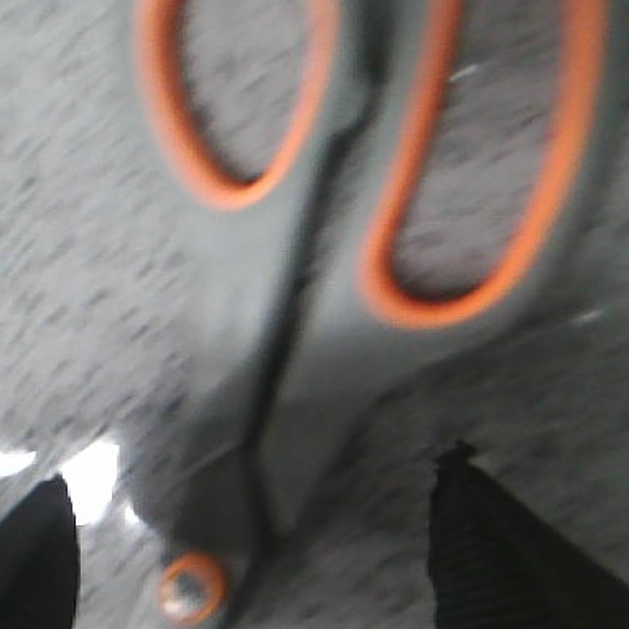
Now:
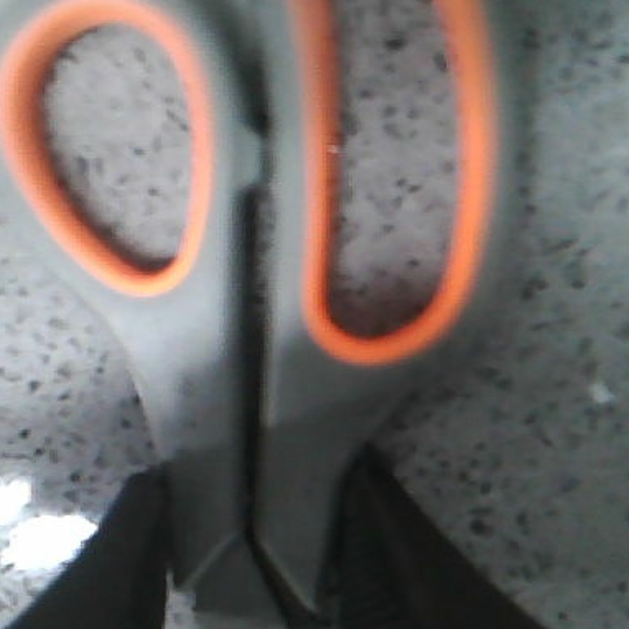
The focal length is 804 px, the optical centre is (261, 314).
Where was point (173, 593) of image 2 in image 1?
on the gripper
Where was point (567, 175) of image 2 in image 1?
out of view
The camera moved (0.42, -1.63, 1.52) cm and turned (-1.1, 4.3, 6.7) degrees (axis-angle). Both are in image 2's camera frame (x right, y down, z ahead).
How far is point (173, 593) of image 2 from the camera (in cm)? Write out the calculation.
Same point in image 1: it moves with the camera, so can't triangulate
Depth ≈ 10.3 cm
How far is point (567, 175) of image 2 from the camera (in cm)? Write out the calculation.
Same point in image 1: out of view, so can't triangulate
Depth ≈ 12.0 cm
